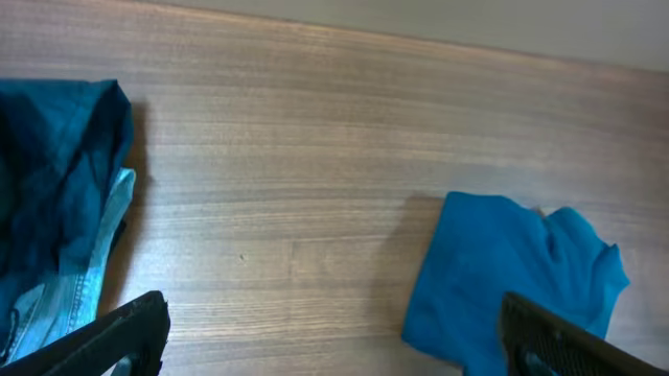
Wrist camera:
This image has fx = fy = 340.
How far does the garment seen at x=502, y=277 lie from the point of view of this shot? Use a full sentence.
In this image, the depth of the garment seen at x=502, y=277 is roughly 0.376m.
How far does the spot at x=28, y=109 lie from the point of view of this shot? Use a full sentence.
In this image, the depth of the spot at x=28, y=109 is roughly 0.284m.
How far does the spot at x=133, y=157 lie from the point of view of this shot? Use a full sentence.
In this image, the depth of the spot at x=133, y=157 is roughly 0.364m.
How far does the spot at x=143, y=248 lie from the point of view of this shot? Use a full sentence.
In this image, the depth of the spot at x=143, y=248 is roughly 0.346m.
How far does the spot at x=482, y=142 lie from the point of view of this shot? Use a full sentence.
In this image, the depth of the spot at x=482, y=142 is roughly 0.455m.
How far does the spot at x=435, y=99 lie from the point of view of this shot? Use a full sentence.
In this image, the depth of the spot at x=435, y=99 is roughly 0.455m.
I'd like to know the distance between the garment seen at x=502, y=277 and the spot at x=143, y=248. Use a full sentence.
The distance separating the garment seen at x=502, y=277 and the spot at x=143, y=248 is roughly 0.386m.
